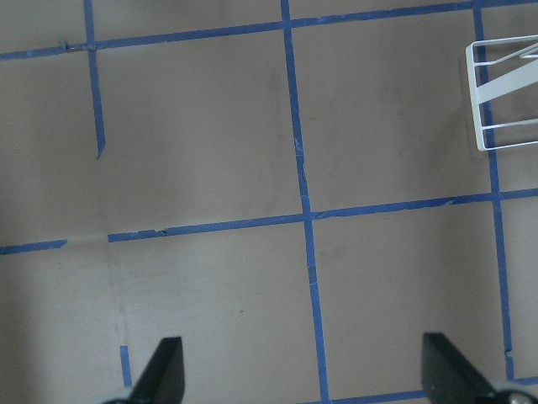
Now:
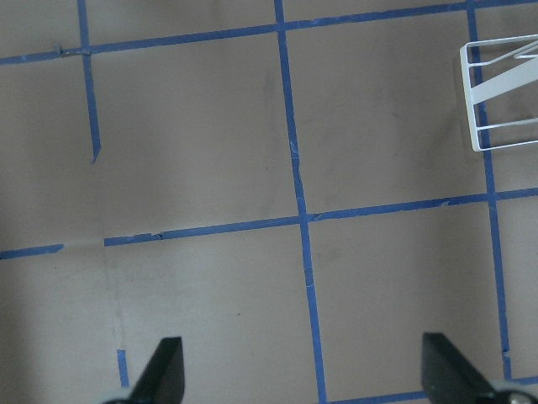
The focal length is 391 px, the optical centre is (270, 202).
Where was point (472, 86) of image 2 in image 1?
[478, 85]
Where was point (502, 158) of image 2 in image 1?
[506, 158]
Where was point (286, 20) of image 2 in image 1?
[292, 18]
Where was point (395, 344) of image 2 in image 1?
[398, 343]
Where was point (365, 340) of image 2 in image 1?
[368, 339]
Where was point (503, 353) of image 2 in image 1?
[506, 353]
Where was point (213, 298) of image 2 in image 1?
[217, 295]
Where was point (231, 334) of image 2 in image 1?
[234, 331]
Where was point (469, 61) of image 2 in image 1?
[475, 61]
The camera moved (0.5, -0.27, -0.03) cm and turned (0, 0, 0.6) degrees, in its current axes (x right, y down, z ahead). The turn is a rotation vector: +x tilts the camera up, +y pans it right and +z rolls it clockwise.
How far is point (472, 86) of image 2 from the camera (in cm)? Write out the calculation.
Same point in image 1: (478, 85)
Lens distortion: small
Without the rotation = (478, 85) rotated by (0, 0, -0.6) degrees = (477, 83)
Shift in x = 477 - 472 = 5 px, too small to triangulate
Depth by eye ≈ 48.5 cm
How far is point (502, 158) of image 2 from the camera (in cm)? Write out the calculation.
Same point in image 1: (506, 158)
Lens distortion: small
Without the rotation = (506, 158) rotated by (0, 0, -0.6) degrees = (506, 156)
Shift in x = 506 - 502 = 4 px, too small to triangulate
Depth by eye ≈ 48.9 cm
